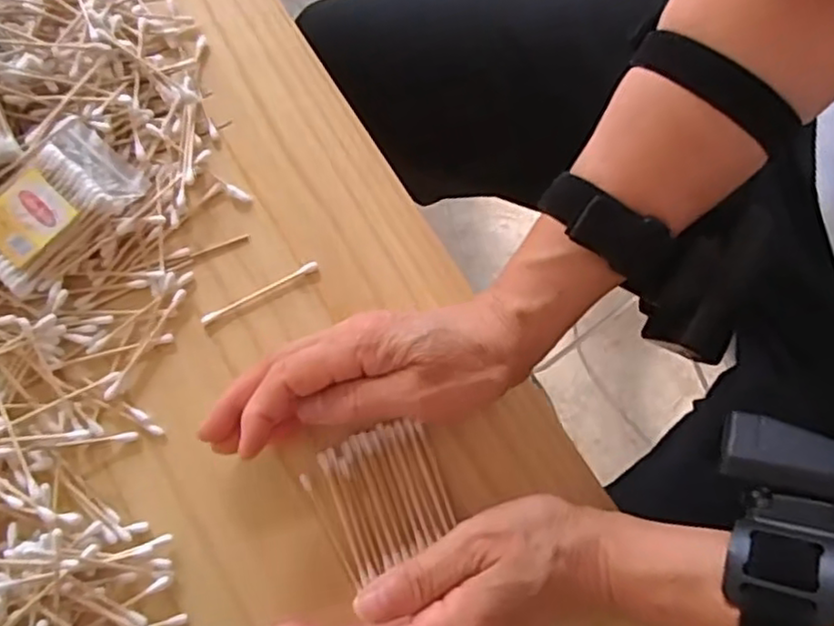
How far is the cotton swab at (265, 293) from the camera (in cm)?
38.2
